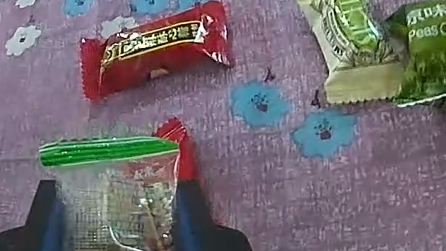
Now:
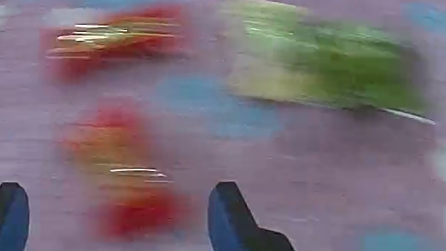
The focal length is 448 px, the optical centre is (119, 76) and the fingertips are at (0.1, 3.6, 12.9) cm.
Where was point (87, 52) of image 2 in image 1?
[134, 63]
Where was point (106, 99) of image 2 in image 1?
[157, 116]
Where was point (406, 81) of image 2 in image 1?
out of view
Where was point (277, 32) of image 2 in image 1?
[346, 20]
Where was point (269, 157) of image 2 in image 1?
[351, 174]
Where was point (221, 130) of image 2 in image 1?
[291, 146]
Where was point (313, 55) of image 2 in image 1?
[390, 43]
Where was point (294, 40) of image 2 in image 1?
[366, 27]
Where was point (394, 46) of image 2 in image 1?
out of view
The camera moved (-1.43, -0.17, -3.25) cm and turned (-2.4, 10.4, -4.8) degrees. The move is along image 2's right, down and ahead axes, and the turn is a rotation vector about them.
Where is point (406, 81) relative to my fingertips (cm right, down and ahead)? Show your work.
Same point in image 1: out of view, so can't triangulate
Depth by eye ≈ 15.8 cm
Right of the camera ≈ 11.9 cm
Down from the camera ≈ 0.2 cm
Offset = (right, down, depth) − fingertips = (11.9, 0.2, 15.8) − (0.1, 3.6, 12.9) = (11.8, -3.4, 2.9) cm
Between the fingers? no
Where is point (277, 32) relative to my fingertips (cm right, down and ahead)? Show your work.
Same point in image 1: (346, 20)
Lens distortion: too large to triangulate
Depth by eye ≈ 19.9 cm
Right of the camera ≈ 7.4 cm
Down from the camera ≈ -2.1 cm
Offset = (right, down, depth) − fingertips = (7.4, -2.1, 19.9) − (0.1, 3.6, 12.9) = (7.3, -5.7, 7.0) cm
Between the fingers? no
